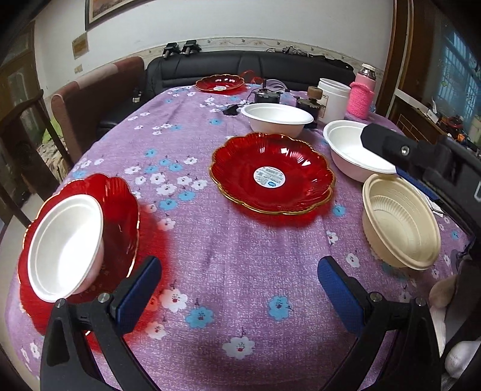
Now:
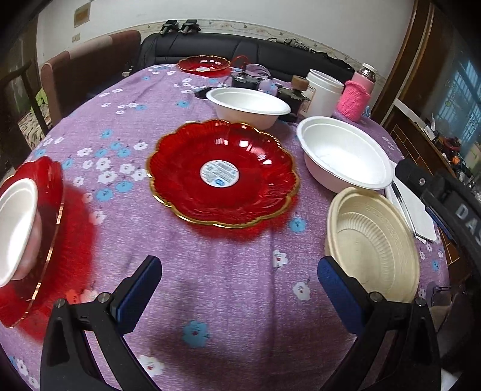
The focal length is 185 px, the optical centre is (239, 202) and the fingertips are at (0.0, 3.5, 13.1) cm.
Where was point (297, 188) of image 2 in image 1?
[334, 181]
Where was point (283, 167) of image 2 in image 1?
[320, 166]
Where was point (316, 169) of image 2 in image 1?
[345, 164]
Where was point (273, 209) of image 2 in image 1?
[321, 198]
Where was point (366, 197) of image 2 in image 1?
[387, 181]
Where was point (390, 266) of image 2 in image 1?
[416, 236]
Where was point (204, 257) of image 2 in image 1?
[275, 243]
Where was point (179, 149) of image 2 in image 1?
[231, 160]
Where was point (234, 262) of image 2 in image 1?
[299, 244]
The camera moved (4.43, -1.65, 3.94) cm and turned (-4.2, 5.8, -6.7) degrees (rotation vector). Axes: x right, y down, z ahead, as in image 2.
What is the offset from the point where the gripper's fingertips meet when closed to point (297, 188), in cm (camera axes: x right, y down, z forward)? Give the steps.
Match in image 1: (334, 181)
Lens distortion: too large to triangulate
Depth ≈ 18.5 cm
Right of the camera = (x − centre x) × depth ÷ focal length = (297 − 239) × 18.5 ÷ 185 = 5.8 cm
Down from the camera = (y − centre y) × depth ÷ focal length = (188 − 202) × 18.5 ÷ 185 = -1.4 cm
Offset = (right, down, depth) − fingertips = (5.8, -1.4, 18.5) − (0.0, 3.5, 13.1) = (5.8, -4.9, 5.4) cm
Is that point where the fingertips would close? no
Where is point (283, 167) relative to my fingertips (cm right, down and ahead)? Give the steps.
Match in image 1: (320, 166)
Lens distortion: too large to triangulate
Depth ≈ 21.2 cm
Right of the camera = (x − centre x) × depth ÷ focal length = (283 − 239) × 21.2 ÷ 185 = 5.0 cm
Down from the camera = (y − centre y) × depth ÷ focal length = (167 − 202) × 21.2 ÷ 185 = -4.0 cm
Offset = (right, down, depth) − fingertips = (5.0, -4.0, 21.2) − (0.0, 3.5, 13.1) = (5.0, -7.5, 8.1) cm
Is that point where the fingertips would close? no
